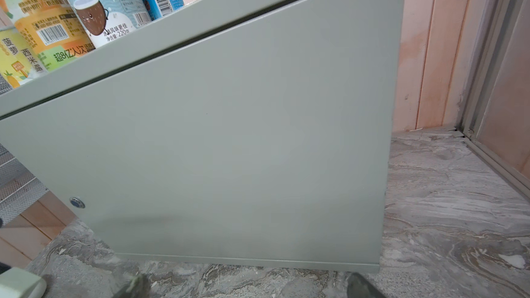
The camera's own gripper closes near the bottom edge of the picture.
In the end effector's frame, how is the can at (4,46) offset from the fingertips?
left by 12.2 in / up by 3.9 in / forward by 9.6 in
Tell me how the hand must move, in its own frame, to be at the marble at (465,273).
right by 11.3 in / down by 5.8 in / forward by 4.5 in
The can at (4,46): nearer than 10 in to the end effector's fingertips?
no
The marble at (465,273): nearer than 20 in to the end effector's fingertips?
yes
